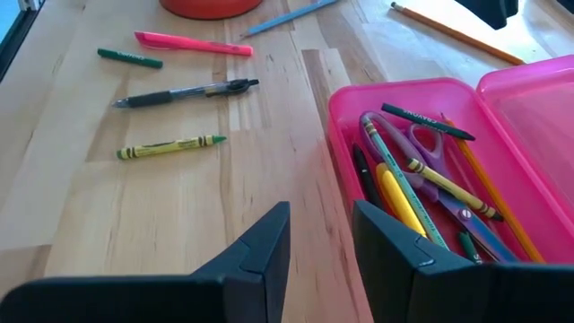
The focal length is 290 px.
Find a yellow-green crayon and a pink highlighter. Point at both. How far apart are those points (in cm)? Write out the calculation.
Yellow-green crayon: at (136, 152), depth ≈ 24.8 cm
Pink highlighter: at (154, 40), depth ≈ 32.6 cm
Offset across the image ≈ 13.1 cm
Depth offset = 32.6 − 24.8 = 7.8 cm
Distance = √(offset across the image² + depth offset²) = √(13.1² + 7.8²) = 15.2 cm
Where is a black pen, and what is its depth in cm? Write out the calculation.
Position in the image: (236, 86)
Edges: (114, 105), (258, 83)
Apparent span = √((258 − 114)² + (105 − 83)²) = 146 px
Real span ≈ 14.0 cm
Depth = focal length × real span / apparent span = 290 × 14.0 / 146 = 27.8 cm
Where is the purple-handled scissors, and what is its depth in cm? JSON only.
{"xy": [431, 157], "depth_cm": 25.3}
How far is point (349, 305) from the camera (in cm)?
19.6
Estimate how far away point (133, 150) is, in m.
0.248
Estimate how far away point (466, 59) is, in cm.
34.7
